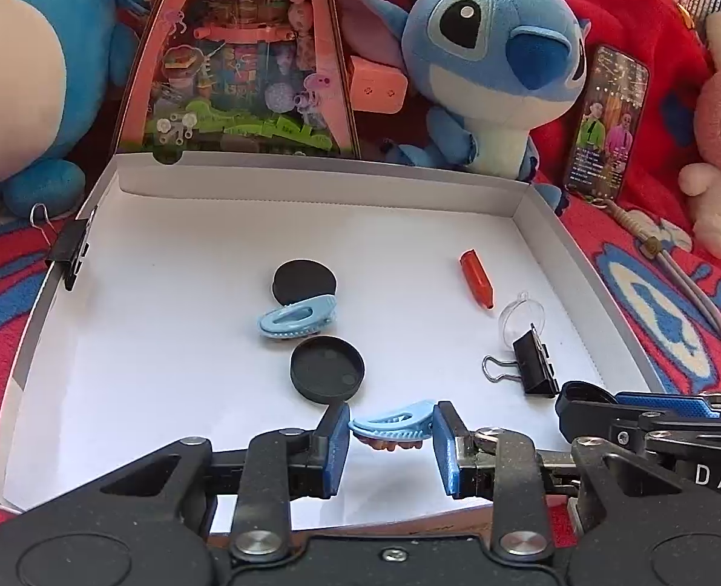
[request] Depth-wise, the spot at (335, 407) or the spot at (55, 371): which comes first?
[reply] spot at (335, 407)
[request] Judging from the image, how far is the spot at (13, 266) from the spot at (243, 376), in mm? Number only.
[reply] 162
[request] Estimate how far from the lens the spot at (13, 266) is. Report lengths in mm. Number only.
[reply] 207
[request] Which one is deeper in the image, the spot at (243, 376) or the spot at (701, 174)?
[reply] spot at (701, 174)
